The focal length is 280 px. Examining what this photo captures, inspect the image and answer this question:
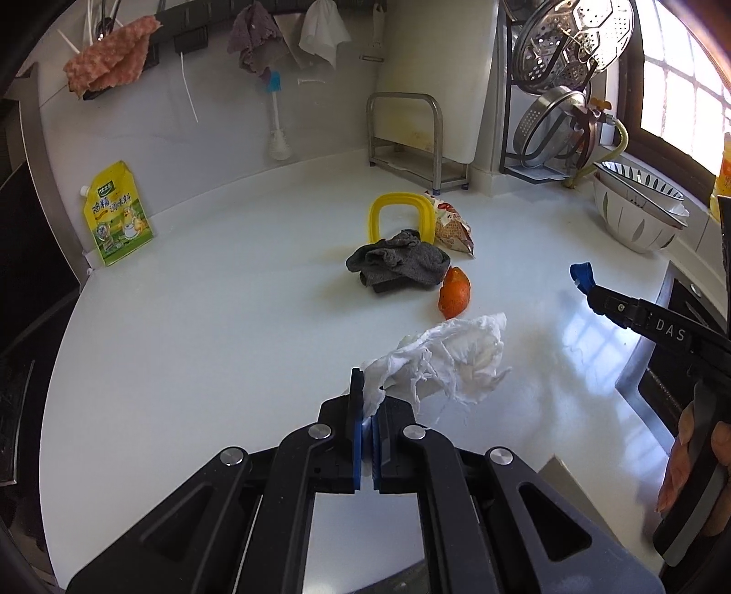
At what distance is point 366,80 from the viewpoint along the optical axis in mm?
430

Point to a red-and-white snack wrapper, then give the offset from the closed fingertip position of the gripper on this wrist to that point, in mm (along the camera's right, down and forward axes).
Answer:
(450, 226), offset (95, -122, 163)

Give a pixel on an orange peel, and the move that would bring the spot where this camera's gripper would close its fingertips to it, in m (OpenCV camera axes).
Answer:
(455, 293), offset (0.075, -0.045, 0.095)

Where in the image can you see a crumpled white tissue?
(446, 359)

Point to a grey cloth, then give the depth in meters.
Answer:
(398,265), 0.233 meters

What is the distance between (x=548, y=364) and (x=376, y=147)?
540 millimetres

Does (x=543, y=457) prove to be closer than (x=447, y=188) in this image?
Yes

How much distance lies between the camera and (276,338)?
22.9 centimetres

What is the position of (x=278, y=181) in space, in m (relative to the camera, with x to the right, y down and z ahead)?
(-0.171, -0.245, 0.495)

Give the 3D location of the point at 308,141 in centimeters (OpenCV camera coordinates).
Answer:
(-11.5, -32.7, 48.0)

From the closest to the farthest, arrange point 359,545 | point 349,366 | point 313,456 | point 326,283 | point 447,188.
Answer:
point 313,456 → point 359,545 → point 349,366 → point 326,283 → point 447,188

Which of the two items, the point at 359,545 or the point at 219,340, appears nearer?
the point at 359,545

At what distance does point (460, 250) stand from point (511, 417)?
194 millimetres

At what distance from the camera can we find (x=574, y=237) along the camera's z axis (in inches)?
13.13

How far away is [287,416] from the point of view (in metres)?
0.18

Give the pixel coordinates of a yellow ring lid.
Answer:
[400, 217]

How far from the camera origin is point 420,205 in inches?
11.09

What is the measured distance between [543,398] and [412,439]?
0.16 m

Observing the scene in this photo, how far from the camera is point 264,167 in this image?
473mm

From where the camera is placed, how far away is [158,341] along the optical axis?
230 millimetres

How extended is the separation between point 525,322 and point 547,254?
0.14 meters

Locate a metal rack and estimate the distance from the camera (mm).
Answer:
(438, 145), 366 mm

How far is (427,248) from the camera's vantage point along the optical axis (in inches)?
10.13
